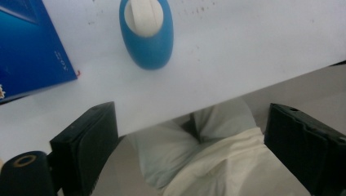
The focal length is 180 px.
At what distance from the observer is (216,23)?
1.099 feet

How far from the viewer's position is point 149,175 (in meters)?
0.528

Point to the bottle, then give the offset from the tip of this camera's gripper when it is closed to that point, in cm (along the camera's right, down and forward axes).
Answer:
[148,37], offset (-3.2, -6.2, 4.4)

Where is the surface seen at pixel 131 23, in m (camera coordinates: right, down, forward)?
(-0.035, -0.063, 0.148)

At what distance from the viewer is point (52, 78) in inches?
10.33

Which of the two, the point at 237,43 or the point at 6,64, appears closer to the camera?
the point at 6,64

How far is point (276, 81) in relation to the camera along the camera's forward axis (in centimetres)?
36.8

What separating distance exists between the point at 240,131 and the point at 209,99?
0.207 meters

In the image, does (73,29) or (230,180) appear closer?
(73,29)

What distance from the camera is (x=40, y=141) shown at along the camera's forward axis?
14.02 inches

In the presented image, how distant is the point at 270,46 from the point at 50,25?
41.0 centimetres

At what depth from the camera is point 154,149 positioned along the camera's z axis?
51.1 centimetres

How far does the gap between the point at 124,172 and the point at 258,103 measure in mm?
860

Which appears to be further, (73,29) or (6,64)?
(73,29)

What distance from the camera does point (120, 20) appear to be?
6.26 inches

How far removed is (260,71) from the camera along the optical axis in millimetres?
361

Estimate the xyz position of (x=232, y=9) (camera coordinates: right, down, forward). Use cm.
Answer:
(11.1, -16.6, 33.2)

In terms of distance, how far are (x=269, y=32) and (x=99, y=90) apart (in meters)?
0.353
